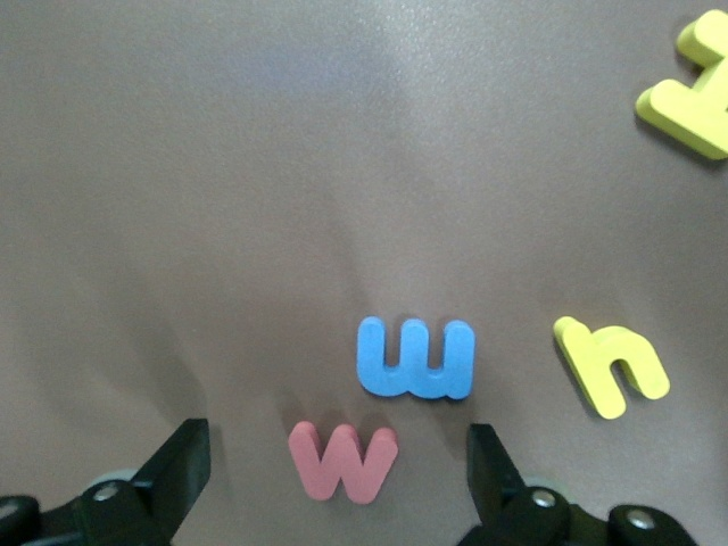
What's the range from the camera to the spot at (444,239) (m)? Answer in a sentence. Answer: Relative to the camera, the spot at (444,239) sits at a depth of 0.139 m.
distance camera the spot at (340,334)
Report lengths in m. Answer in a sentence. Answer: The z-distance from the camera to the spot at (340,334) is 0.144 m.
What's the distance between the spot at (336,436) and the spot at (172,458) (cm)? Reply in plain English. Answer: Straight-line distance, the spot at (336,436) to the spot at (172,458): 4.9 cm.
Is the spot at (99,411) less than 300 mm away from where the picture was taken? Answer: yes
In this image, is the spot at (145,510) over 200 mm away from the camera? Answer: no
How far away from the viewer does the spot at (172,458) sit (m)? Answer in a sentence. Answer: The z-distance from the camera to the spot at (172,458) is 0.123 m.
